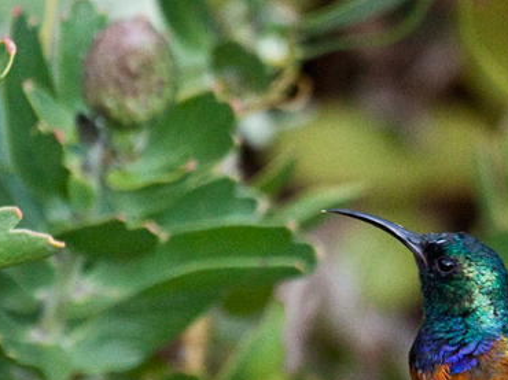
Query: Compute the norm of the vector from point (137, 3) to the bird at pixel (497, 349).
A: 34.1 centimetres B: 21.7 centimetres
Result: B: 21.7 centimetres
Query: Compute the norm of the vector from point (429, 377) to the protea bud at pixel (129, 73).
A: 10.9 centimetres B: 17.1 centimetres
Result: A: 10.9 centimetres
Query: Compute the norm of the vector from point (83, 54) to point (106, 33). Report lengths in cm.
Result: 1.3 centimetres
Query: Does the bird fall at a range of less than 23 centimetres from the camera?
A: No B: Yes
Result: A: No
Query: Pick the farther one: point (137, 3) or point (106, 33).
A: point (106, 33) B: point (137, 3)
Result: B: point (137, 3)
Query: Is the protea bud at pixel (129, 73) nearer than 70 centimetres to the camera or not?
A: No B: Yes
Result: B: Yes
